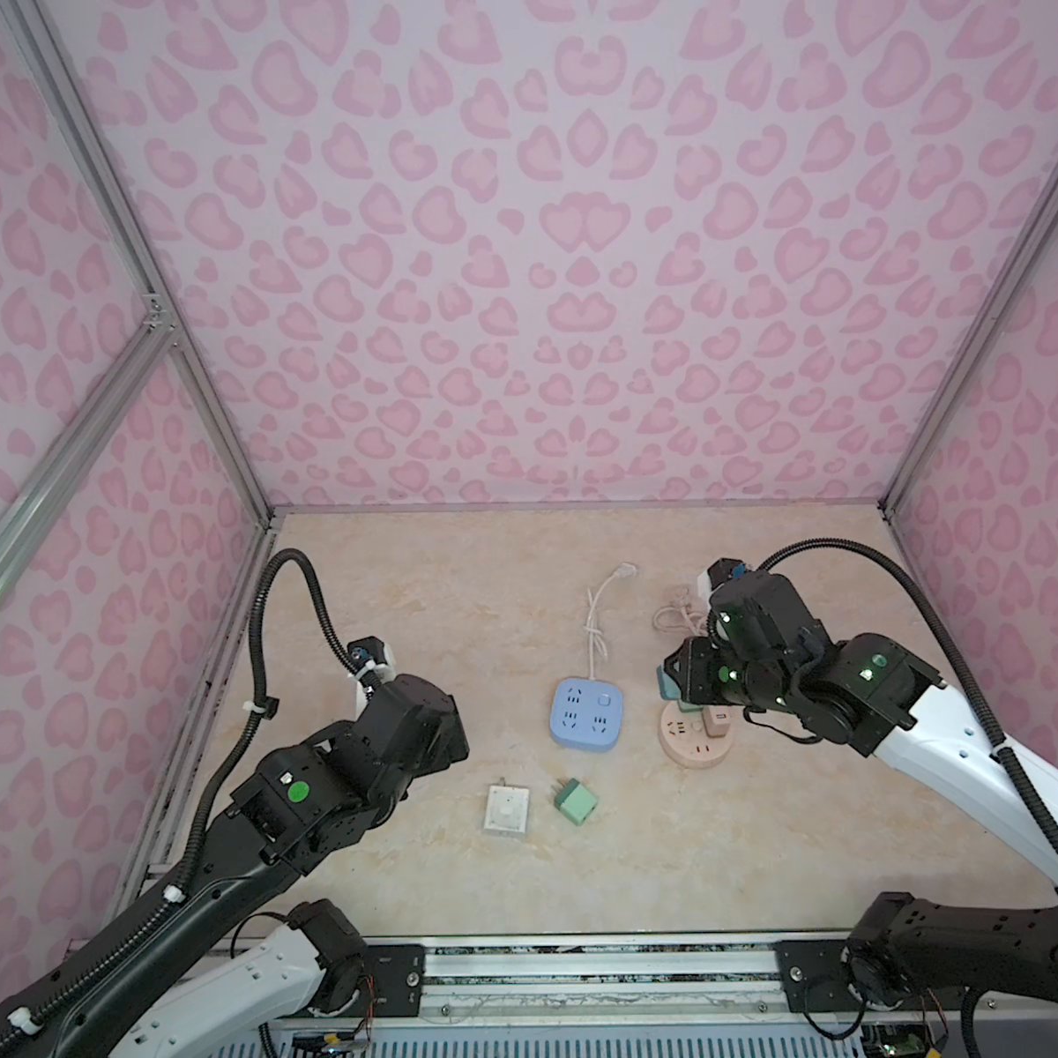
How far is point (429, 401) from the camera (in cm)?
109.2
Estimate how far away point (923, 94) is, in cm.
77.5
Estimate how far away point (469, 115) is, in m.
0.797
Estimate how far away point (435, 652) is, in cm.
104.0
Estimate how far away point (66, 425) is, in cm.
77.6
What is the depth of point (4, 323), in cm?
69.6
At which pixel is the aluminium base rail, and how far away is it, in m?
(633, 987), 0.759 m
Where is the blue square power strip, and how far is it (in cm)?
(589, 713), 93.5 cm
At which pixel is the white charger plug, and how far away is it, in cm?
(505, 805), 85.3 cm
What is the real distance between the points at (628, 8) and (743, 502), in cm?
77.7
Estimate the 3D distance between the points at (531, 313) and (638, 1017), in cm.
91.8
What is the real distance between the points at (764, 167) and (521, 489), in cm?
63.1
